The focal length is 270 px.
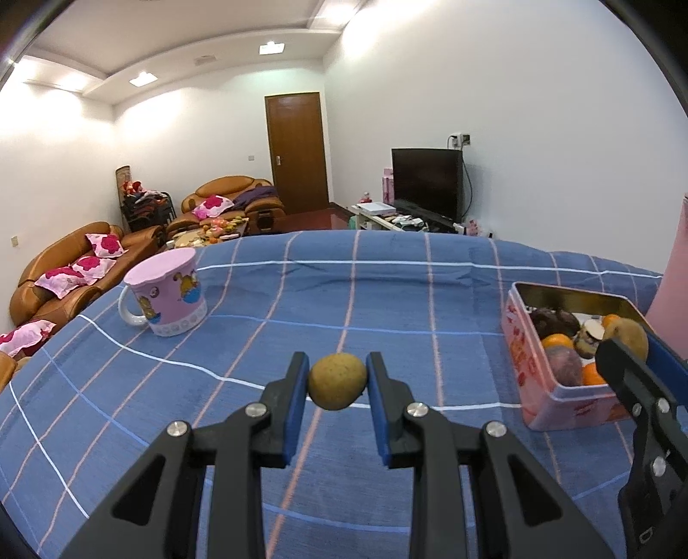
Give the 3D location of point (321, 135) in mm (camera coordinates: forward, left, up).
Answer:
(3738, 243, 2581)

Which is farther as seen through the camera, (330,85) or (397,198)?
(330,85)

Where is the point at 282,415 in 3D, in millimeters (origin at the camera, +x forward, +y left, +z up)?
(77, 17, -39)

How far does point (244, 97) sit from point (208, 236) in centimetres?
298.3

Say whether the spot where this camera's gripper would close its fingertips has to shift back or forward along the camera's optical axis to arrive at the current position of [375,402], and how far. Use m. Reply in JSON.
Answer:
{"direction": "back", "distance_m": 0.043}

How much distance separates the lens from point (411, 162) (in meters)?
1.65

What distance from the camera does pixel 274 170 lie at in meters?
3.79

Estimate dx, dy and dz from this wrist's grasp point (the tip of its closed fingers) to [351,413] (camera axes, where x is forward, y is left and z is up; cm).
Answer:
(4.7, -1.2, -5.2)

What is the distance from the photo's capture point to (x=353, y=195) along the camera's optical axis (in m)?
3.34

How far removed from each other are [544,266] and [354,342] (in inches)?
10.09

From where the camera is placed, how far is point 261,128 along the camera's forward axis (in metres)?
3.41

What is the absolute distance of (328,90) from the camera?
10.693 ft

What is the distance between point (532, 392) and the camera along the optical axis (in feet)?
0.47

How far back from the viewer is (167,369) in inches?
8.54

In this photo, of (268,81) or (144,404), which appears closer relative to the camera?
(144,404)

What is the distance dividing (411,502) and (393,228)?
171.3cm

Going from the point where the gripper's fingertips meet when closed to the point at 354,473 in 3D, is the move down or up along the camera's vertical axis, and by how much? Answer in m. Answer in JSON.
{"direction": "down", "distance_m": 0.076}

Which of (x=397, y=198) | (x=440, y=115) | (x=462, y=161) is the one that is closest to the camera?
(x=462, y=161)

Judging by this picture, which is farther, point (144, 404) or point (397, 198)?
point (397, 198)

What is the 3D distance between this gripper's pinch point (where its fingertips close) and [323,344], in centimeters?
11.8

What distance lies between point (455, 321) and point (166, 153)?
453.0 centimetres

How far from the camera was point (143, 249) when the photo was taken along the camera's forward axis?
2261 mm

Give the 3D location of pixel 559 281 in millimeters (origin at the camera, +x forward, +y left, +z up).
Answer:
(242, -280, 16)

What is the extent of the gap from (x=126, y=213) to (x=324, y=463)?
4308 mm

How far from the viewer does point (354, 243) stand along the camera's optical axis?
12.73 inches

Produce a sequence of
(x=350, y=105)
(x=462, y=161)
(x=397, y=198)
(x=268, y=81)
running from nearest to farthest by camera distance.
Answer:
(x=462, y=161)
(x=397, y=198)
(x=350, y=105)
(x=268, y=81)

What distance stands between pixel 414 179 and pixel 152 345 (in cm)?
183.6
